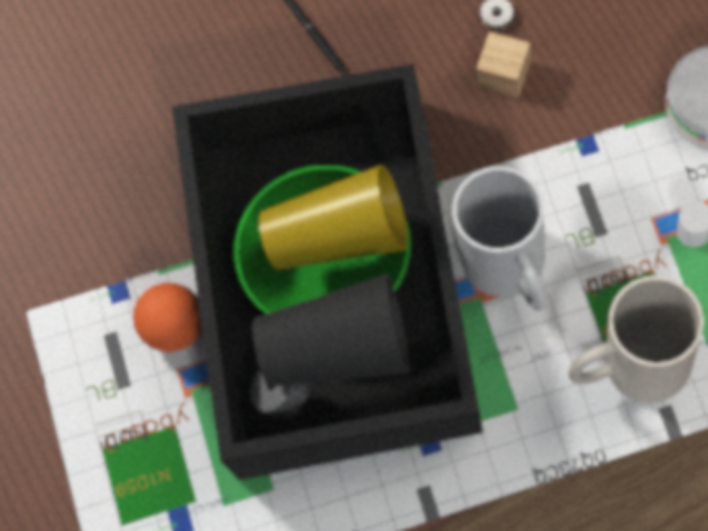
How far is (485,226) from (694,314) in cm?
21.6

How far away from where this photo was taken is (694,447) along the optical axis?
2111 mm

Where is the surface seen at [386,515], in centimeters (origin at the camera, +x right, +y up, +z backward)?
(2.6, -20.0, -132.0)

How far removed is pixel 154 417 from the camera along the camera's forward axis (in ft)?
4.495

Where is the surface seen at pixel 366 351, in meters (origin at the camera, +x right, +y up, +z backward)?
(0.009, -0.065, -1.246)

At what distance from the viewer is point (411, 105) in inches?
53.23

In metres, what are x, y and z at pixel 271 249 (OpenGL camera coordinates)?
(-0.064, 0.013, -1.313)

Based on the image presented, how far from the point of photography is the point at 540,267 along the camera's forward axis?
135.5 centimetres

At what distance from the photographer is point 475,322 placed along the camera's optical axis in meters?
1.363

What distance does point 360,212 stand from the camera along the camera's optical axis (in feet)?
4.215

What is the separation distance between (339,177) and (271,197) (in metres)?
0.058

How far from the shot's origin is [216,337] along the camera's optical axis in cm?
130.7

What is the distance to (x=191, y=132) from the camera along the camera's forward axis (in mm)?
1382

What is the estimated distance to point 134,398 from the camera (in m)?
1.377
